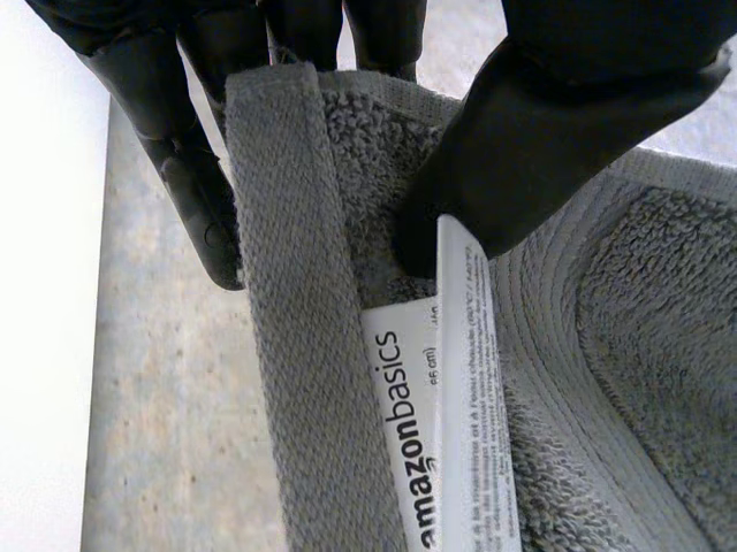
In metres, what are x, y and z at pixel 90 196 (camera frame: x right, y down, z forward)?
(-0.399, -0.120, 0.641)

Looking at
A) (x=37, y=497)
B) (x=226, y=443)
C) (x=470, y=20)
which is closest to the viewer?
(x=37, y=497)

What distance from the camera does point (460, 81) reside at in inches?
33.67

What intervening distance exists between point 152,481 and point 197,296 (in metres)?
0.226

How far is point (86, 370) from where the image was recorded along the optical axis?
0.530m

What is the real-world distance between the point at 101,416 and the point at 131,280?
184 mm

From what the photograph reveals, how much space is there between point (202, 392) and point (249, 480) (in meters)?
0.116

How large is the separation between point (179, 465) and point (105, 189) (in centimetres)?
43.7

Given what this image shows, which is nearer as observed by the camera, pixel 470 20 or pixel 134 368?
pixel 134 368

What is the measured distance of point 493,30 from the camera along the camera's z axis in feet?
3.066

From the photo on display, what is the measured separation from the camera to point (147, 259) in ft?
2.044

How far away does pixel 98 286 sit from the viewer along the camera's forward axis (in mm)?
601

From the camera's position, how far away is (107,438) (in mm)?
502

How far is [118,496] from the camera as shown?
47.4 centimetres

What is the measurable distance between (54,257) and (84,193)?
13.6 centimetres

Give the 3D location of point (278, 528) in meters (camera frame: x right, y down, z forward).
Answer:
(-0.094, 0.256, 0.462)

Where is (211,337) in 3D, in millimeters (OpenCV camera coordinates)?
(-198, 72, 564)

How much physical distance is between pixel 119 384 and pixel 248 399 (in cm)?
15.8

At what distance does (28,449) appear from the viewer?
16.38 inches

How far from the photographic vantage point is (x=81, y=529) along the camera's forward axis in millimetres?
454

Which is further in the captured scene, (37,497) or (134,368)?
(134,368)

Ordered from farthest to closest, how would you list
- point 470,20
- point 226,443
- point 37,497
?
point 470,20, point 226,443, point 37,497

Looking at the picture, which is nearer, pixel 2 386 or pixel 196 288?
pixel 2 386
